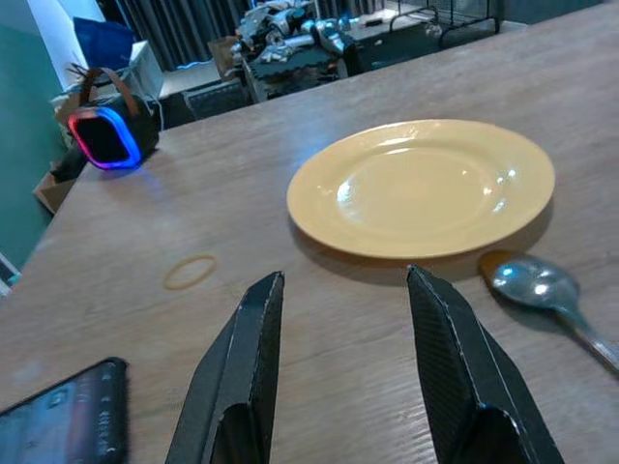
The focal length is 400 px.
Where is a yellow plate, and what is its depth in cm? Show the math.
Position in the image: (439, 188)
Edges: (287, 201), (553, 177)
Apparent size = sqrt((553 - 287)**2 + (201 - 177)**2) = 267 px
Physical size ~ 20.4 cm
Depth = focal length * physical size / apparent size = 400 * 20.4 / 267 = 30.6 cm
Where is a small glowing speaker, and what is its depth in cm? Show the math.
Position in the image: (114, 130)
Edges: (80, 95), (145, 159)
Apparent size = sqrt((145 - 80)**2 + (159 - 95)**2) = 91 px
Physical size ~ 12.6 cm
Depth = focal length * physical size / apparent size = 400 * 12.6 / 91 = 55.4 cm
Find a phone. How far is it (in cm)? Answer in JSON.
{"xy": [73, 422], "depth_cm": 21.2}
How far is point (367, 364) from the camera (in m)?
0.213
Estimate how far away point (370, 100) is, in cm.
54.0
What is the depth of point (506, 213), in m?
0.271
